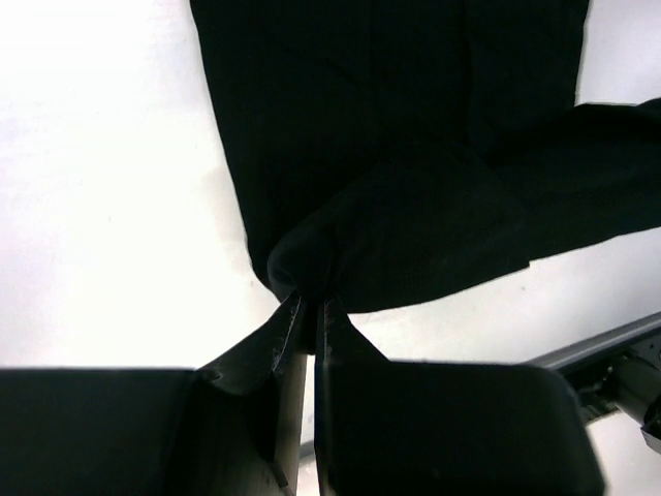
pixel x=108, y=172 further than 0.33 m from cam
no

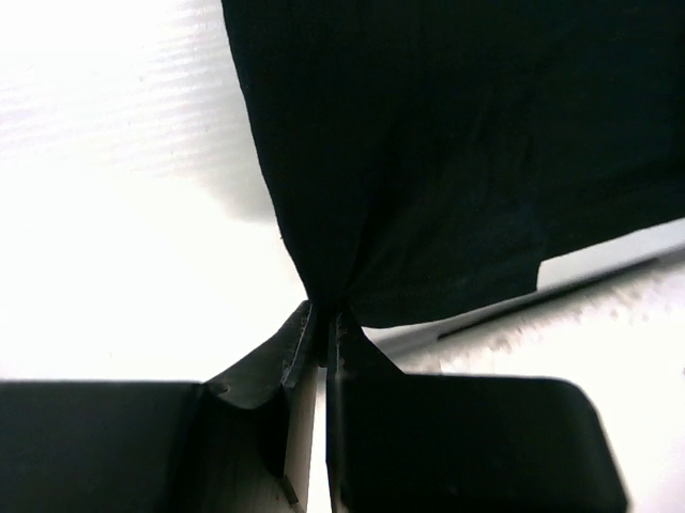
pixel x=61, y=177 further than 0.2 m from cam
no

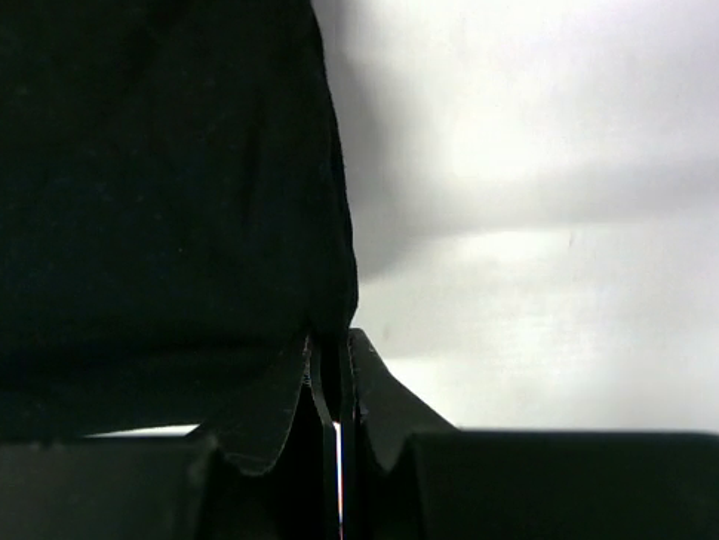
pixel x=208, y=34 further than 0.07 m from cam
yes

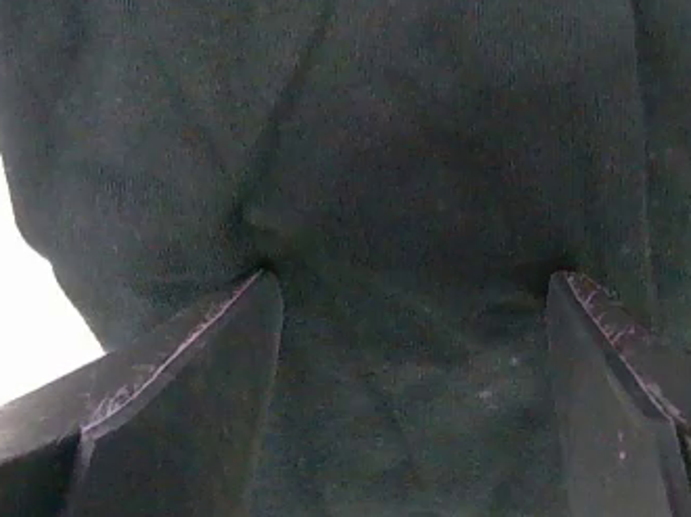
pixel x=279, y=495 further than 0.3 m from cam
no

